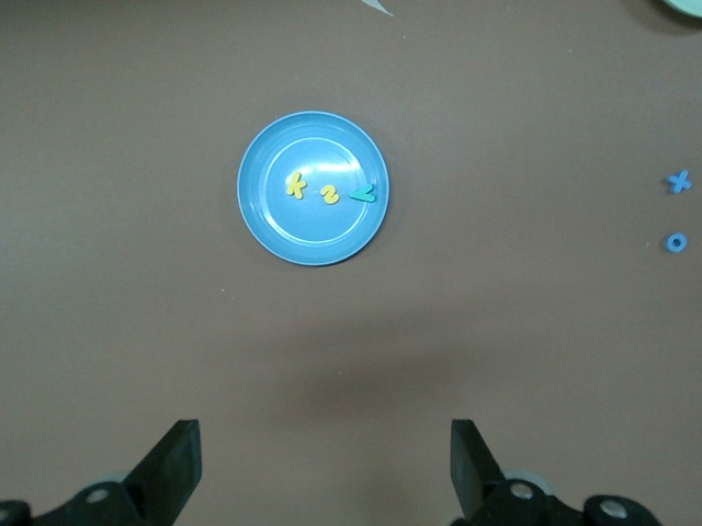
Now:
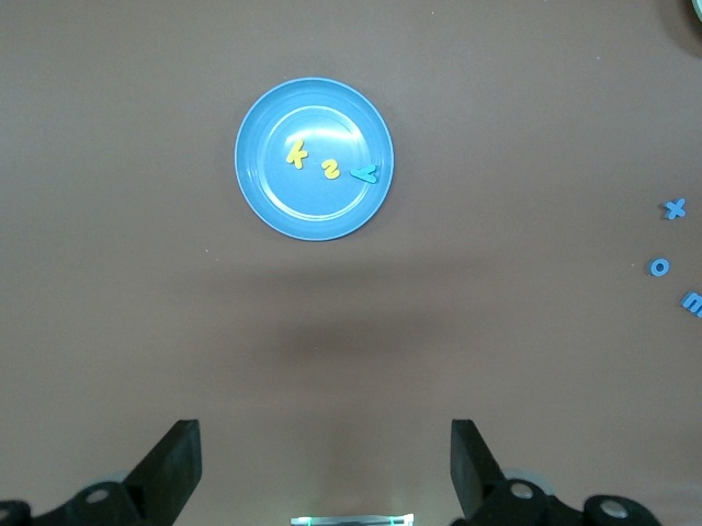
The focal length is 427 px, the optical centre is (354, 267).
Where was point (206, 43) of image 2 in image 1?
[201, 97]
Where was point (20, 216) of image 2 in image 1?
[48, 280]
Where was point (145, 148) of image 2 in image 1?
[155, 201]
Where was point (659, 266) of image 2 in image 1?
[676, 242]
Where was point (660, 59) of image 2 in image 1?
[632, 42]
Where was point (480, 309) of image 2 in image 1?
[499, 311]
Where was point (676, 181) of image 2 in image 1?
[674, 155]
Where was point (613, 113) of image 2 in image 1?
[596, 99]
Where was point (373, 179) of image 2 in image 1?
[371, 198]
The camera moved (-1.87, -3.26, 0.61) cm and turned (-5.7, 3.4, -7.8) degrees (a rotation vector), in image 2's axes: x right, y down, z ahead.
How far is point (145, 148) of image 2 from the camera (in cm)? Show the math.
Match in image 1: (155, 201)
Lens distortion: small
Corrected for the turn = (155, 201) rotated by (5.7, -3.4, 7.8) degrees = (132, 124)
Disparity in y = 124 - 148 = -24 px
Pixels from centre = 124 - 267 = -143 px
Depth = (focal length * move down - pixels from centre * move ahead) / disparity = (427 * (-3.26) - (-143) * 0.61) / (-24) = (-1392.02 - (-87.23)) / (-24) = -1304.79 / (-24) = 54.4 cm
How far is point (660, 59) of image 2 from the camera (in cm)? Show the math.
Match in image 1: (632, 42)
Lens distortion: small
Corrected for the turn = (632, 42) rotated by (5.7, -3.4, 7.8) degrees = (642, 35)
Disparity in y = 35 - 59 = -24 px
Pixels from centre = 35 - 267 = -232 px
Depth = (focal length * move down - pixels from centre * move ahead) / disparity = (427 * (-3.26) - (-232) * 0.61) / (-24) = (-1392.02 - (-141.52)) / (-24) = -1250.5 / (-24) = 52.1 cm
